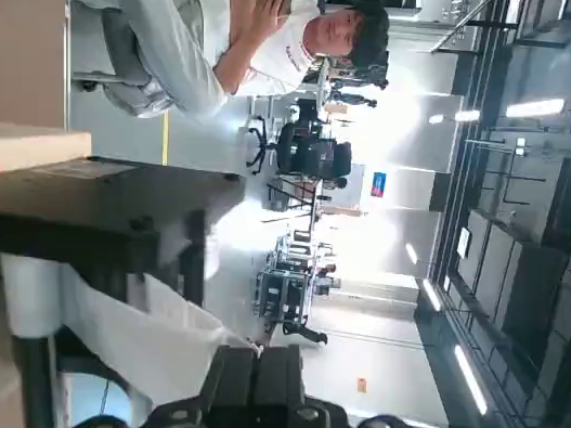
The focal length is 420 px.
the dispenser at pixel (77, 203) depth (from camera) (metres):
0.24
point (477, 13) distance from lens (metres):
6.01
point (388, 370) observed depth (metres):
6.35
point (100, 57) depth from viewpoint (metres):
1.67
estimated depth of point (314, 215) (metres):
6.48
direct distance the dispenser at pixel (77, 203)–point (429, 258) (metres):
7.13
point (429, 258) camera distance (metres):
6.88
